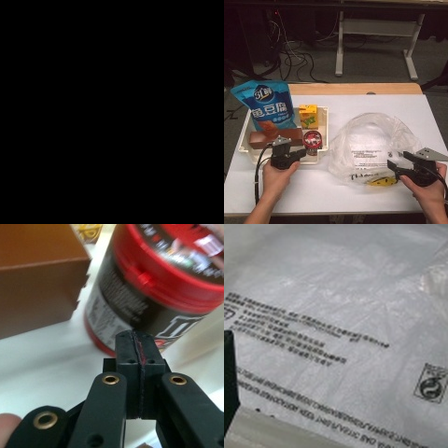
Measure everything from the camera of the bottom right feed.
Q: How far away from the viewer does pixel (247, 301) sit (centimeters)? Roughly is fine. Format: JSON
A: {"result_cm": 25}
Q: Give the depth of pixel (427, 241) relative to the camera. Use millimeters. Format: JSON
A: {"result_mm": 269}
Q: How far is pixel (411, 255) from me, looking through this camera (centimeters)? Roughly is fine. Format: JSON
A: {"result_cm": 26}
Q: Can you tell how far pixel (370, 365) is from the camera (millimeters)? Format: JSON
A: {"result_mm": 204}
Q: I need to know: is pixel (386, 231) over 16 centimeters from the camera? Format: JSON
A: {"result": true}
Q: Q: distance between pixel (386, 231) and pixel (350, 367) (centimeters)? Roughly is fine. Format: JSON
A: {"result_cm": 13}
